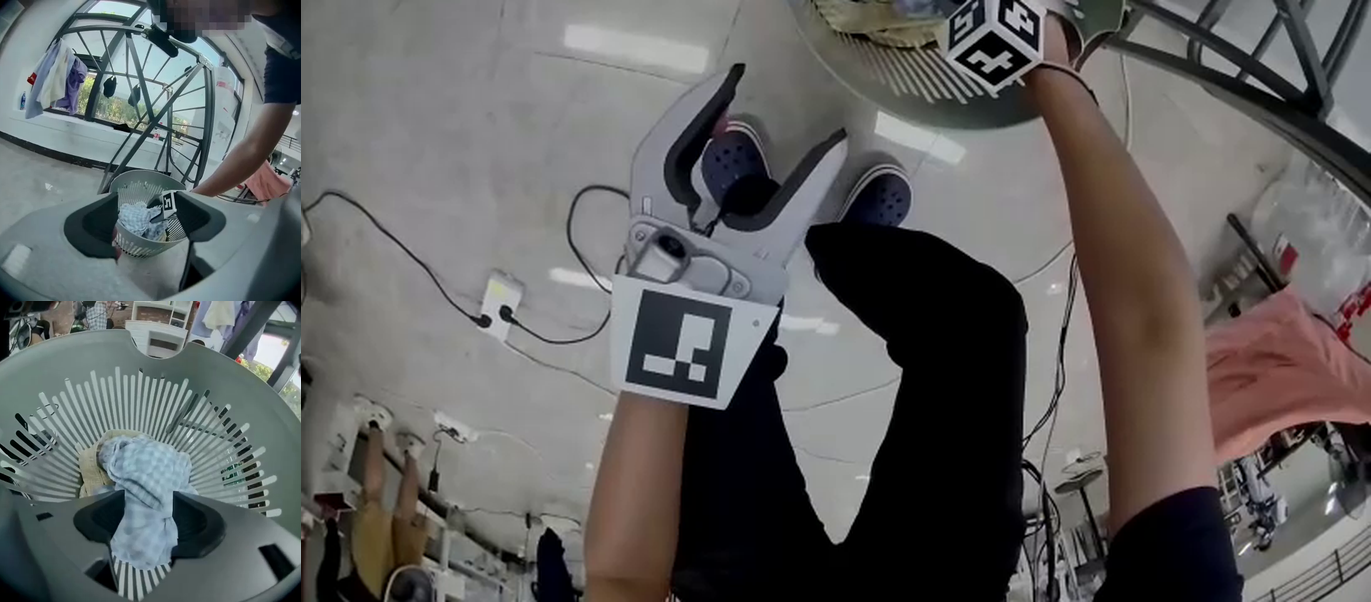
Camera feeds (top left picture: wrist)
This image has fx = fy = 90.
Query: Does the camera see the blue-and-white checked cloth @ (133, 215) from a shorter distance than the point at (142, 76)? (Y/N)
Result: N
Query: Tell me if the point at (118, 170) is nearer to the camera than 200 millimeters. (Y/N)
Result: N
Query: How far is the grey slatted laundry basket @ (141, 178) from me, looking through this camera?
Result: about 43.1 centimeters
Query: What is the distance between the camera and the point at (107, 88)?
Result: about 79.5 centimeters
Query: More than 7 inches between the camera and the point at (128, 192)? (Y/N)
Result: Y
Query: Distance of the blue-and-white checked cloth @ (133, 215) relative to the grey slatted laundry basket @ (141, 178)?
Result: about 17.4 centimeters
